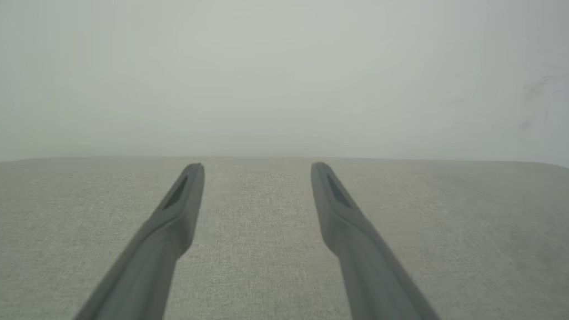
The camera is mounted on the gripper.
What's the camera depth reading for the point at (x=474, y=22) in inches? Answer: The distance between the lens and the point at (x=474, y=22) is 21.7 inches.
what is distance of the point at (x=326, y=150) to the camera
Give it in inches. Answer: From the viewpoint of this photo, the point at (x=326, y=150) is 25.4 inches away.
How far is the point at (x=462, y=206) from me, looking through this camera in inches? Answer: Looking through the camera, the point at (x=462, y=206) is about 14.3 inches away.
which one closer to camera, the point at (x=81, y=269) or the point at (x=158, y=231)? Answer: In this photo, of the point at (x=81, y=269) and the point at (x=158, y=231), the one closer to the camera is the point at (x=158, y=231).
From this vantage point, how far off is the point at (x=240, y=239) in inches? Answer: The point at (x=240, y=239) sits 10.9 inches from the camera.
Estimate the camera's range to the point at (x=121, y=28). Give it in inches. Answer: Seen from the camera, the point at (x=121, y=28) lies at a depth of 17.9 inches.
